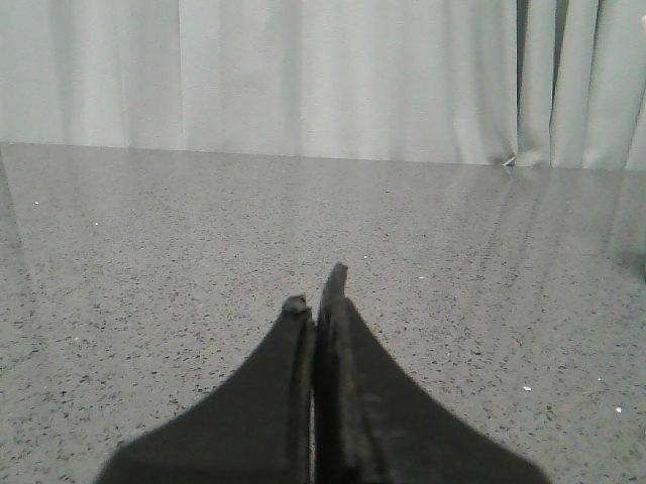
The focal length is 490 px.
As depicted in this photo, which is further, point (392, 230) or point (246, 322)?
point (392, 230)

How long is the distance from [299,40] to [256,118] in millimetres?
132

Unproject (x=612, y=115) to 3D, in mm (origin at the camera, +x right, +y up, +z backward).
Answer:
(446, 161, -772)

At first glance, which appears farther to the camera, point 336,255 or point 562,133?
point 562,133

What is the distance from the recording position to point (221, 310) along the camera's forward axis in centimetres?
33.0

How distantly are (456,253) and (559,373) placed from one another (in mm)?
170

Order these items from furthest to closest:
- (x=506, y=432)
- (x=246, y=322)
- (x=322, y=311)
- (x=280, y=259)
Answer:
(x=280, y=259) → (x=246, y=322) → (x=506, y=432) → (x=322, y=311)

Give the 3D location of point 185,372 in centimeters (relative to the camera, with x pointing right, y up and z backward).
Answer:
(-7.4, -8.2, -26.6)

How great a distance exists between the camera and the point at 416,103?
0.765 metres

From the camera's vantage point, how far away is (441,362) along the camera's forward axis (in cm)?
28.4

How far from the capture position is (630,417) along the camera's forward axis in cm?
24.7

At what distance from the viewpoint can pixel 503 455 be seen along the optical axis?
0.062 metres

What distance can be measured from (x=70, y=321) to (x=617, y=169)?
810mm

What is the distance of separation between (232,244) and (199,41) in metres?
0.418

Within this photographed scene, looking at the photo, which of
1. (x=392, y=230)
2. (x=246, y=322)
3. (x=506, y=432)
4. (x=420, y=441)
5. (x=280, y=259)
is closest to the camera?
(x=420, y=441)

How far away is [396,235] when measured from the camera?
0.477m

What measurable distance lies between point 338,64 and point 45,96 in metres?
0.452

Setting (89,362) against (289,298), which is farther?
(289,298)

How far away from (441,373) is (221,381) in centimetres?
11.9

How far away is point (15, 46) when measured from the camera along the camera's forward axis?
743 millimetres

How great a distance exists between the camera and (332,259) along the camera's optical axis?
1.358ft

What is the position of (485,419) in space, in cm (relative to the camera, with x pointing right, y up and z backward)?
(7.8, -9.7, -24.2)

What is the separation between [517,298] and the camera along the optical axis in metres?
0.363
